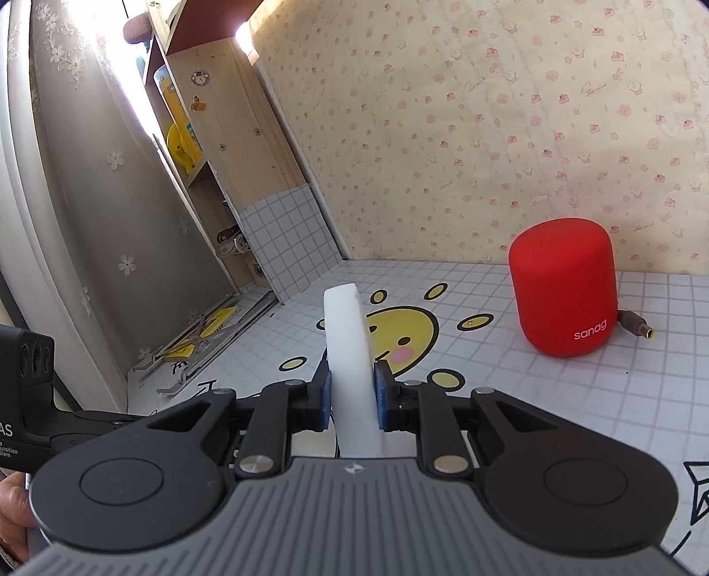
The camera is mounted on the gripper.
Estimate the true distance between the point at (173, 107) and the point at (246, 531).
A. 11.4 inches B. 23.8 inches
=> B.
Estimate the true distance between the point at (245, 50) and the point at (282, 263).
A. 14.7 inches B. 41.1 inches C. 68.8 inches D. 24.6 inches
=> A.
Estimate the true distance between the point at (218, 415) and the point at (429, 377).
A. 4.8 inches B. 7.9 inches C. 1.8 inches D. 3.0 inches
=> B.
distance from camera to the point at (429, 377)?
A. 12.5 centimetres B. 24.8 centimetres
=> B.
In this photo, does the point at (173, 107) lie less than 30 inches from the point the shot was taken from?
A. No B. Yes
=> B.
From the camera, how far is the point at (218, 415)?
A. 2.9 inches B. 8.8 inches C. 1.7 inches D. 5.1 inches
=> A.
